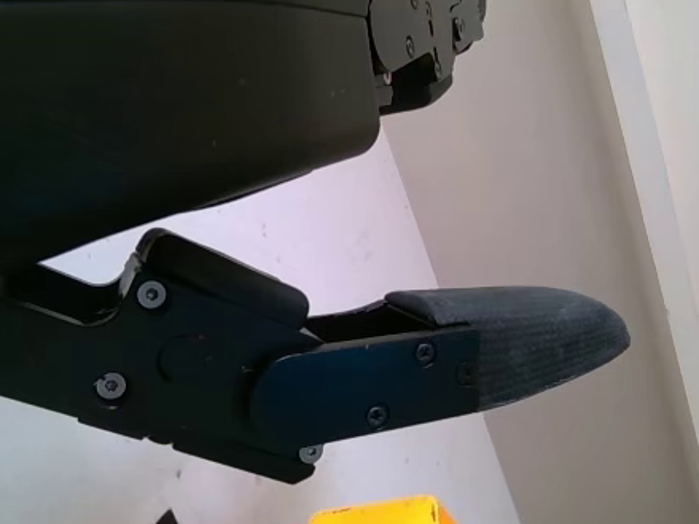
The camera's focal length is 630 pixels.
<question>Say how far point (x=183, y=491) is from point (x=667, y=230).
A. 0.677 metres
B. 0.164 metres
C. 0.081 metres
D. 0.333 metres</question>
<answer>D. 0.333 metres</answer>
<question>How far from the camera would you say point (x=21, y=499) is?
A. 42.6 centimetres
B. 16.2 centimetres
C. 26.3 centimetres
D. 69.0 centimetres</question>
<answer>B. 16.2 centimetres</answer>
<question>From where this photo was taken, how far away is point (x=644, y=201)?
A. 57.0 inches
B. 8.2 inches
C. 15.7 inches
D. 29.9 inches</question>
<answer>C. 15.7 inches</answer>
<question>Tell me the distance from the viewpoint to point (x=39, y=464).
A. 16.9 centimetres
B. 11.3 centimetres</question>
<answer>A. 16.9 centimetres</answer>
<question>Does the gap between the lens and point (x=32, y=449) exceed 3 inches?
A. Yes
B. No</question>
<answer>A. Yes</answer>
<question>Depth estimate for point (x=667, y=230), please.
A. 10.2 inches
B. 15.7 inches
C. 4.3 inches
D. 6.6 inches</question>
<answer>B. 15.7 inches</answer>
